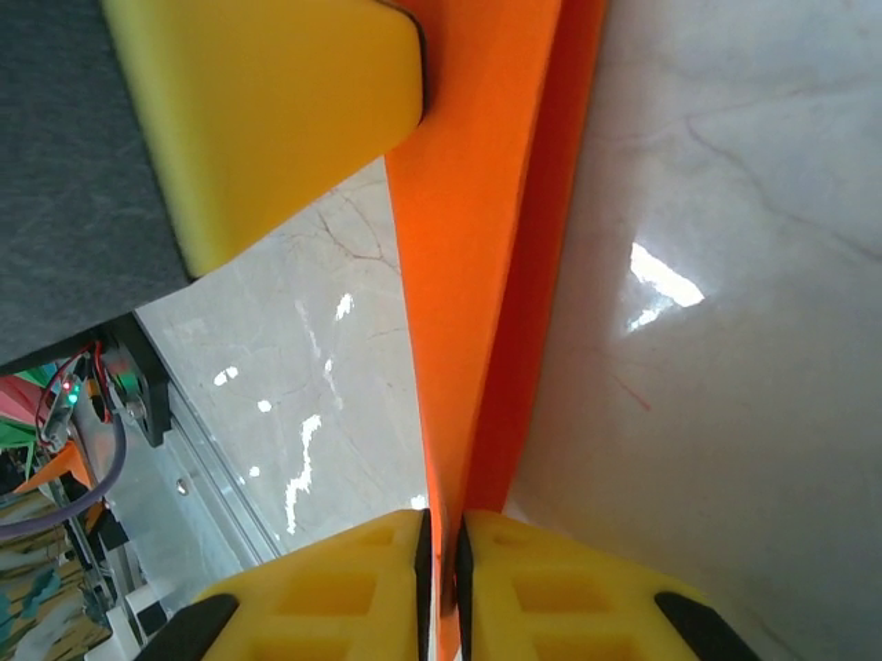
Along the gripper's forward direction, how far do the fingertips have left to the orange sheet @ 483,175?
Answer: 0.007 meters
